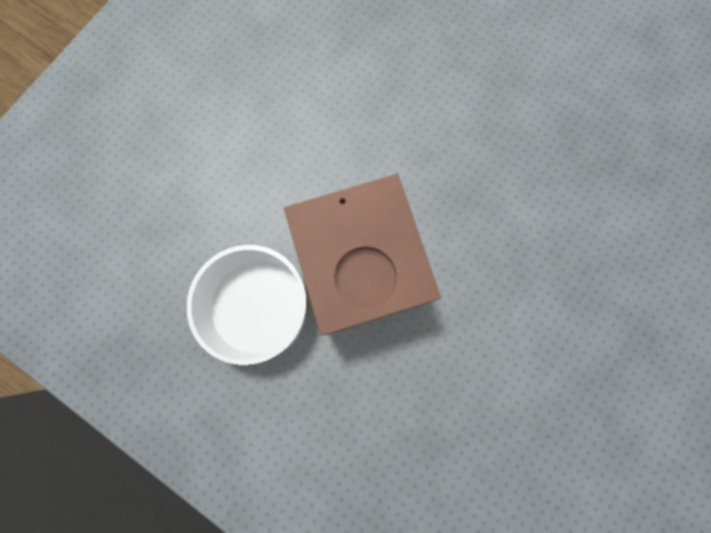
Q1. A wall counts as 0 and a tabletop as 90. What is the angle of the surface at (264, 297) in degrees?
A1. 90

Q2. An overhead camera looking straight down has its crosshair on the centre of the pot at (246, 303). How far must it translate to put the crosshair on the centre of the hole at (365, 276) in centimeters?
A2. 10.3

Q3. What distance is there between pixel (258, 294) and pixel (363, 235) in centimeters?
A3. 12.9

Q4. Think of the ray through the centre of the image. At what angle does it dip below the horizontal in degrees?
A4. 81

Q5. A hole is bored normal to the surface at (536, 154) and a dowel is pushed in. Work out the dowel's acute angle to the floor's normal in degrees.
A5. 0

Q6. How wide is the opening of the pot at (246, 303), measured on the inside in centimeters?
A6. 9.5

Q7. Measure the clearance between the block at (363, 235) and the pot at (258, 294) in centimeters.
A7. 0.5

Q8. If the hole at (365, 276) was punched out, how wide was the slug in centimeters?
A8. 4.9

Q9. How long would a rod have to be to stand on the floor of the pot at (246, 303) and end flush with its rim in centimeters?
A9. 3.9

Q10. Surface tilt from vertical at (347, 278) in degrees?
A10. 90

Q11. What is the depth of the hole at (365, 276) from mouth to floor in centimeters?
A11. 0.9

